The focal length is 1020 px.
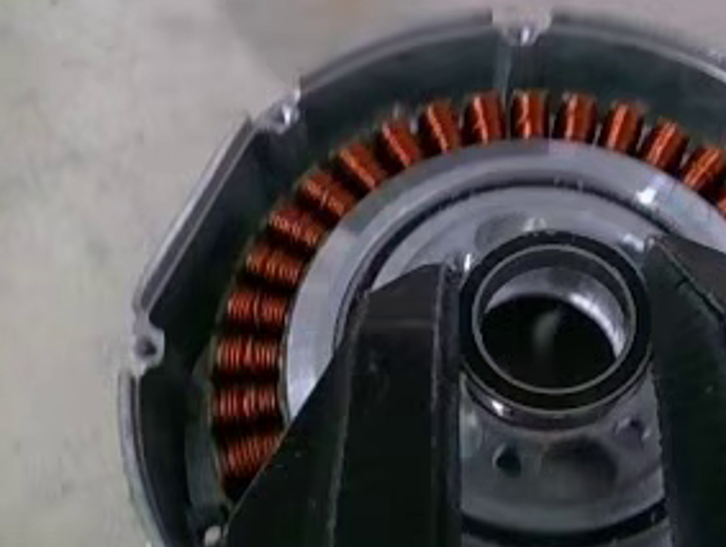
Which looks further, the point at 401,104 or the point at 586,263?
the point at 401,104

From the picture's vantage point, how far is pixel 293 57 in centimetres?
16.8

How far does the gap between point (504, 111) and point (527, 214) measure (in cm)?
1.9

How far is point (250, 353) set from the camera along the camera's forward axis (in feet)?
0.396

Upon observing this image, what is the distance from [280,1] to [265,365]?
79 mm

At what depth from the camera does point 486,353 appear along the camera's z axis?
4.29 inches

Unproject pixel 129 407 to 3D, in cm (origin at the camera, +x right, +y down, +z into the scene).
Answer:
(-2.7, 1.5, 12.2)

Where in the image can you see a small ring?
(547,270)

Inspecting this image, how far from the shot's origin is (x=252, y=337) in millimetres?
121

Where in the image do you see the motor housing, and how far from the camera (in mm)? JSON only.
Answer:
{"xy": [303, 265], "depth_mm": 121}

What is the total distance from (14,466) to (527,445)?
71mm

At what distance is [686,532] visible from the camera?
0.080m

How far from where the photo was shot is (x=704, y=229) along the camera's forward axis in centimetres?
11.5

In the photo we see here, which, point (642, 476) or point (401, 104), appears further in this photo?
point (401, 104)

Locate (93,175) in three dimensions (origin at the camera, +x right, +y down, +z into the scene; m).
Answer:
(-0.041, -0.015, 0.159)

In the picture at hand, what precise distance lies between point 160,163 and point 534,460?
81mm

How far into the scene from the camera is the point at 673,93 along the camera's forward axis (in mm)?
132

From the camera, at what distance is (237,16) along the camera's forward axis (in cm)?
17.2
